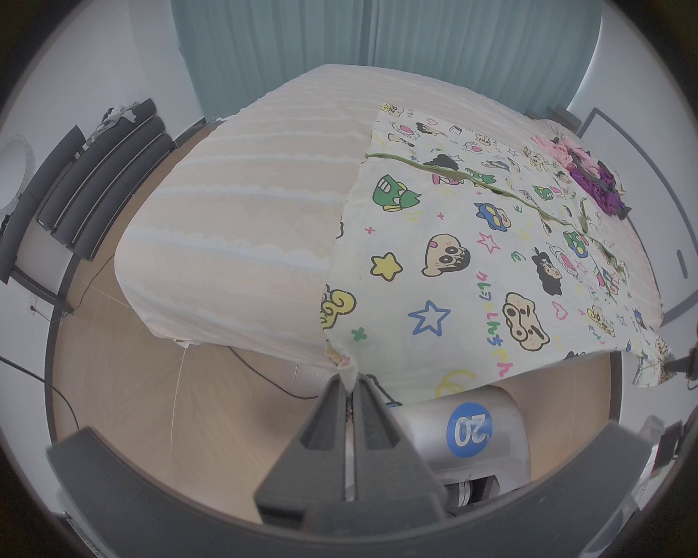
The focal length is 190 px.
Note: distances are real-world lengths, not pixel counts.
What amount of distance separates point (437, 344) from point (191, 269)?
0.695 ft

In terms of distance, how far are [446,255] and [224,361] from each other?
0.644 m

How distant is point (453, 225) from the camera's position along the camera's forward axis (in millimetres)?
147

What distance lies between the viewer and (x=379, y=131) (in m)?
0.253

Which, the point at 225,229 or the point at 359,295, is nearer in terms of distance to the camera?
the point at 359,295

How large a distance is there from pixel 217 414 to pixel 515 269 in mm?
738

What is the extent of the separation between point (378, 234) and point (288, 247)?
0.075 metres

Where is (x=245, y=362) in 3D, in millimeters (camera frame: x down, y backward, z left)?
(251, -496, 310)

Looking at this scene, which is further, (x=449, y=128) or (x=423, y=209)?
(x=449, y=128)

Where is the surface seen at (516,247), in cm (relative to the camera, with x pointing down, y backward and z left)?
(-3.0, -14.4, -16.4)

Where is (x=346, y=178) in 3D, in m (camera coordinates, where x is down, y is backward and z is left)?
(-0.113, -0.197, 0.002)

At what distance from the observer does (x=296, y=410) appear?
44.4 centimetres

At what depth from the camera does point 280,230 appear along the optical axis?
16.1 cm

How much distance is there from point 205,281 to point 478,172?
14.05 inches

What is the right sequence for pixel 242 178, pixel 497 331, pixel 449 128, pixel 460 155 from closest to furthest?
1. pixel 497 331
2. pixel 242 178
3. pixel 460 155
4. pixel 449 128

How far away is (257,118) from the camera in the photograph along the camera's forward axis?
303 millimetres

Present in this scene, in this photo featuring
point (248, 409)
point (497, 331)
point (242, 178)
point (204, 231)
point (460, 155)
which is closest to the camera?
point (497, 331)

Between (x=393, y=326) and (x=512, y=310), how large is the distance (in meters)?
0.097

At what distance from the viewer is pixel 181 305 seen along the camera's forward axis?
14.5 centimetres

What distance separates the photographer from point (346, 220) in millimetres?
152

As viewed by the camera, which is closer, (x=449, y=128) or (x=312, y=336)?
(x=312, y=336)

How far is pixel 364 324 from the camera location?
0.112 metres

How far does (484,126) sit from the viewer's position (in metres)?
0.352
